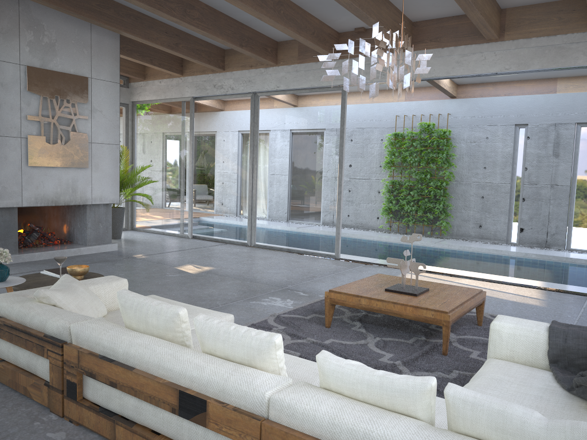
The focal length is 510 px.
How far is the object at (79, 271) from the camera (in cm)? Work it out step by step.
Edge pixels: (66, 269), (89, 269)
Actual span: about 18.6 cm
Span in pixels = 89 - 66 = 23 px
Distance from the camera = focal length * actual span / span in pixels = 510 * 18.6 / 23 = 412.4 cm
